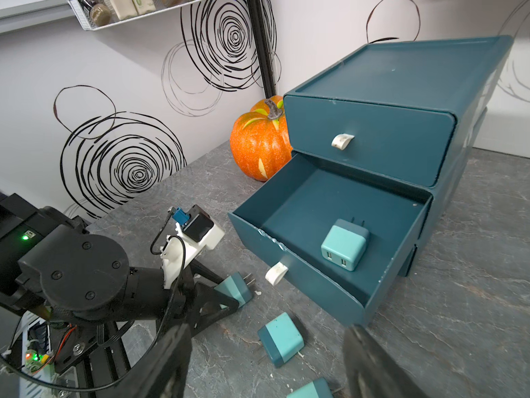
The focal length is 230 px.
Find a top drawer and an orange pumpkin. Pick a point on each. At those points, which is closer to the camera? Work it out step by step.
Top drawer: pixel (397, 146), depth ≈ 22.6 cm
Orange pumpkin: pixel (260, 146), depth ≈ 47.3 cm
Depths: 22.6 < 47.3
Answer: top drawer
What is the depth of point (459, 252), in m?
0.335
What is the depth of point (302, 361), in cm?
28.0
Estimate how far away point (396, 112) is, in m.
0.211
